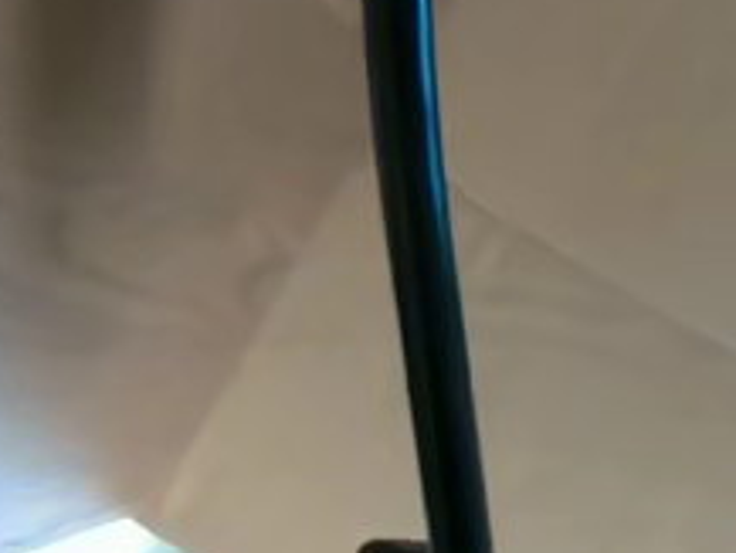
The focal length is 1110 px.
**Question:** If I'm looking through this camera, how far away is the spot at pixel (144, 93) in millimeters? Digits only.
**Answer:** 654

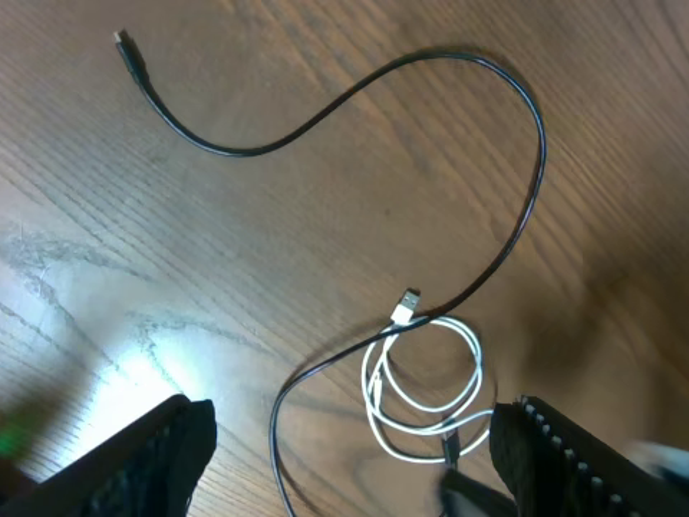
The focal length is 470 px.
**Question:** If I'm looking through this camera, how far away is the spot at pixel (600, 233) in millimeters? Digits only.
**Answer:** 392

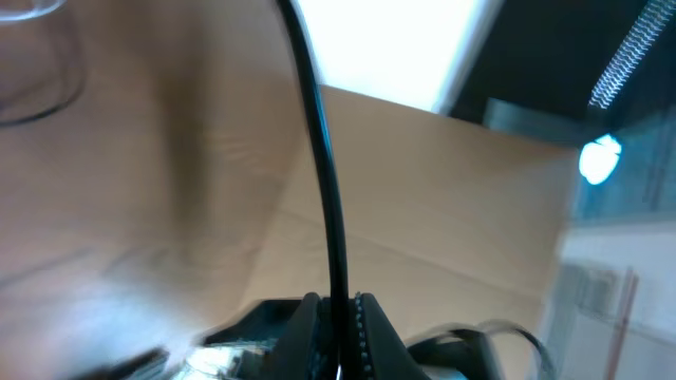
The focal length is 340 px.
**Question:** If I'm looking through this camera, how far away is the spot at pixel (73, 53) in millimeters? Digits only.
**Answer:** 324

